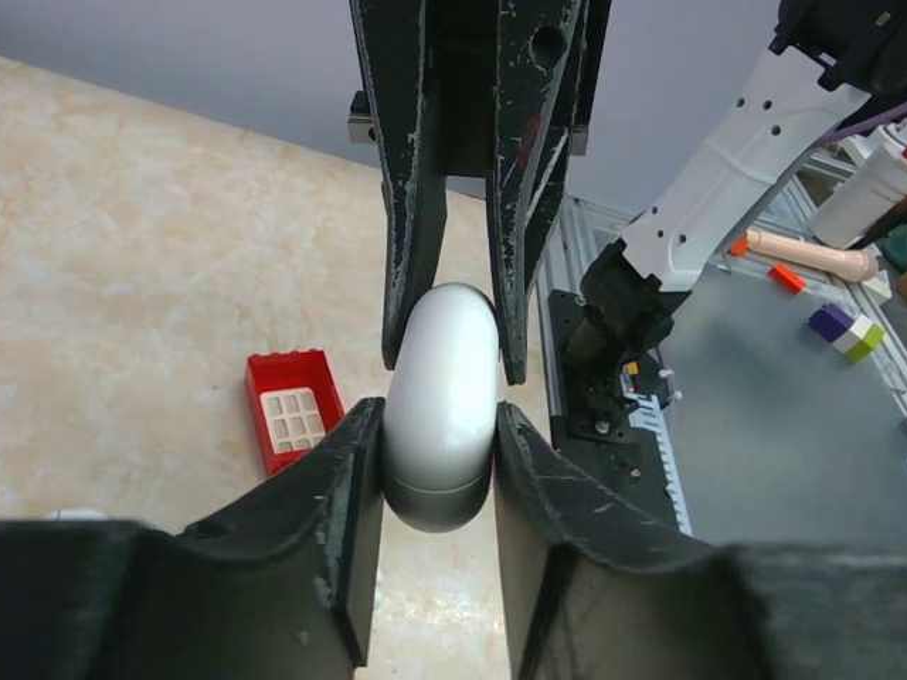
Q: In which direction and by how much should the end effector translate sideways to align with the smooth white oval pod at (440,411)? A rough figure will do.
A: 1 mm to the right
